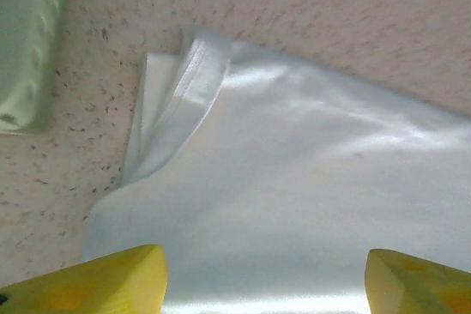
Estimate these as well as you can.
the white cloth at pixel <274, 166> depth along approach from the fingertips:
0.111 metres
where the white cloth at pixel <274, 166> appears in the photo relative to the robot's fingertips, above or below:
above
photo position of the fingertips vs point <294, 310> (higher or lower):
higher
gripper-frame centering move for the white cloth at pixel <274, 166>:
0.005 metres to the right, then 0.035 metres down
